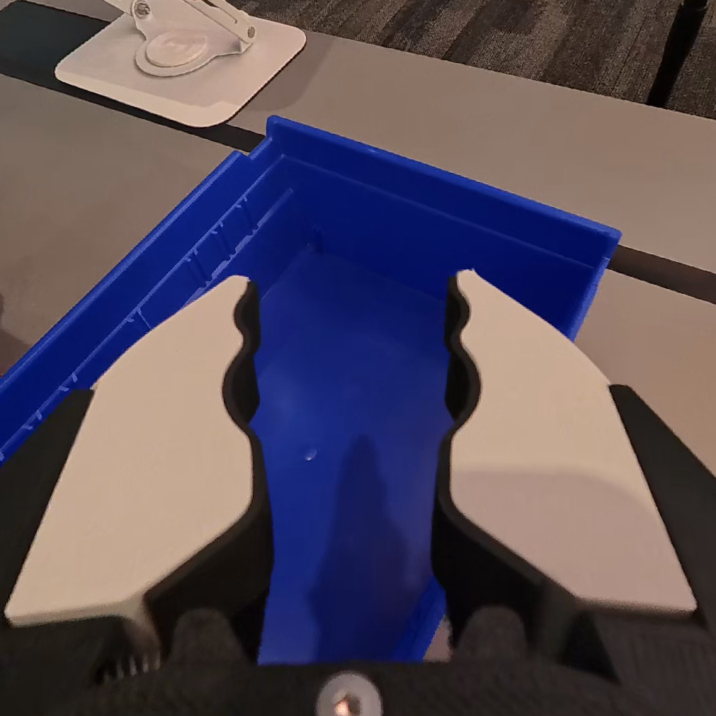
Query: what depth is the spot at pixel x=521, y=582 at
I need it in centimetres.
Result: About 6.8 centimetres
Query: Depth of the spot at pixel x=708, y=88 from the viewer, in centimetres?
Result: About 147.8 centimetres
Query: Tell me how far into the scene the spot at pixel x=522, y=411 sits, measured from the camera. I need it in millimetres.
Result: About 89 millimetres
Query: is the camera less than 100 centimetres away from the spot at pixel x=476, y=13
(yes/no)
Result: No
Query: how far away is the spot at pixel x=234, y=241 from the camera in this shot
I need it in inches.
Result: About 13.6 inches
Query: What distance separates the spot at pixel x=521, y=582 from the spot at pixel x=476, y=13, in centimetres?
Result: About 209.8 centimetres
